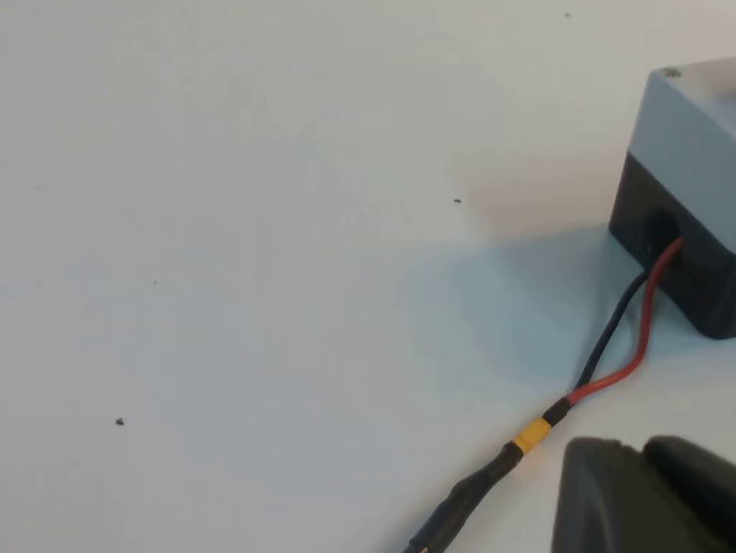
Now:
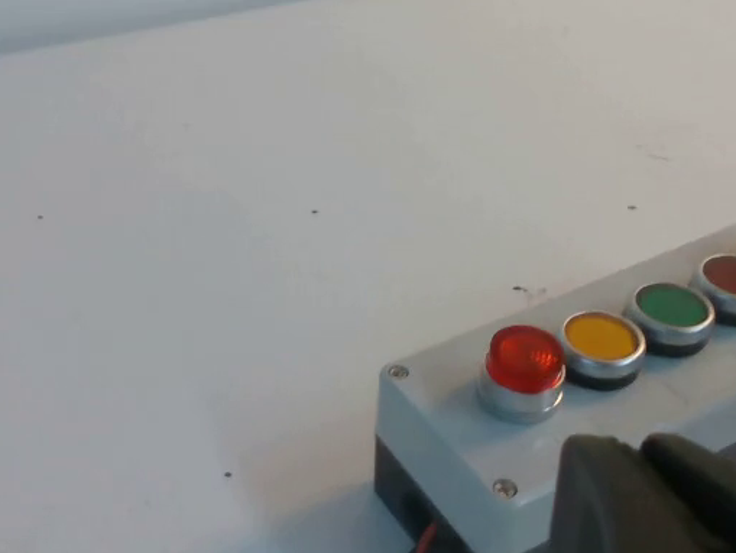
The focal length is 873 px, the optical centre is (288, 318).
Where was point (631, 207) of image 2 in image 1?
out of view
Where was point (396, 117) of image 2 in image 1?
out of view
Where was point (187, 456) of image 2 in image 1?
[417, 181]
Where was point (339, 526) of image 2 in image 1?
[567, 251]
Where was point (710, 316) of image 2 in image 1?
out of view
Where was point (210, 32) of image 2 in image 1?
out of view
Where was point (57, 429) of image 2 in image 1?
[294, 146]
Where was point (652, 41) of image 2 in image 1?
out of view
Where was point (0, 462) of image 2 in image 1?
[241, 162]
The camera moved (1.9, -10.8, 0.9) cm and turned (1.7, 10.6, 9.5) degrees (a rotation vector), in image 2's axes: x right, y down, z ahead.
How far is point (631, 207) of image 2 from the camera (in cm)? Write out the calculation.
Match in image 1: out of view, so can't triangulate
Estimated depth ≈ 49.2 cm
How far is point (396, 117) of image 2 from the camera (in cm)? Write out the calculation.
Match in image 1: out of view, so can't triangulate
Estimated depth ≈ 57.2 cm
